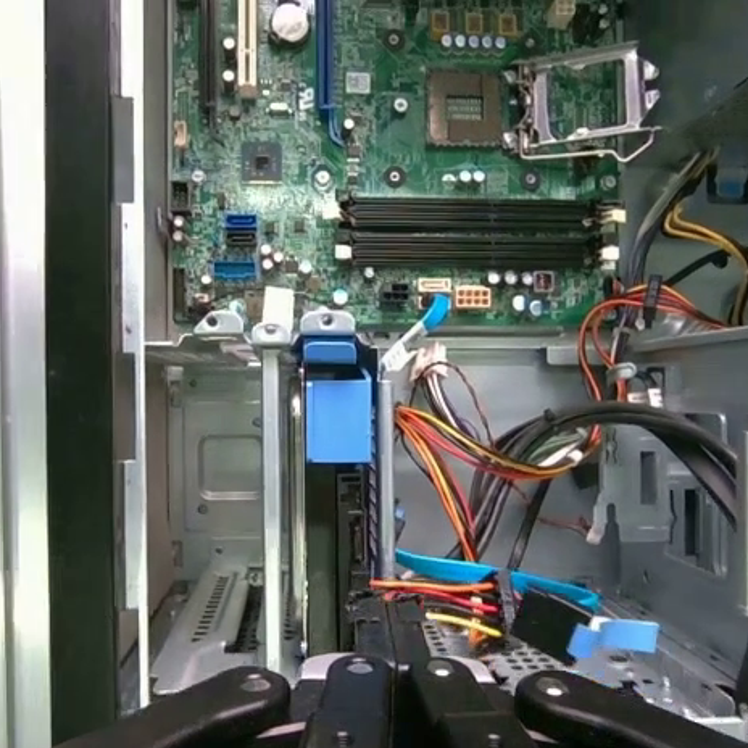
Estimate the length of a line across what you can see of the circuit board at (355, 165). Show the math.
True span ≈ 24.1 cm
Endpoints: (173, 165), (615, 165)
Span in the image = 615 - 173 = 442 px
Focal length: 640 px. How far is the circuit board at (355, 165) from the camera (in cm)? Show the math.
Depth = focal length · true span / span in the image = 640 · 24.1 / 442 = 34.9 cm
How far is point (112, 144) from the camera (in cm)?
18.6
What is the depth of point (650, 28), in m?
0.330
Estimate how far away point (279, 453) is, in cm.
20.5
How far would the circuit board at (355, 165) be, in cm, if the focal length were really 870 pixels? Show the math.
Depth = focal length · true span / span in the image = 870 · 24.1 / 442 = 47.4 cm
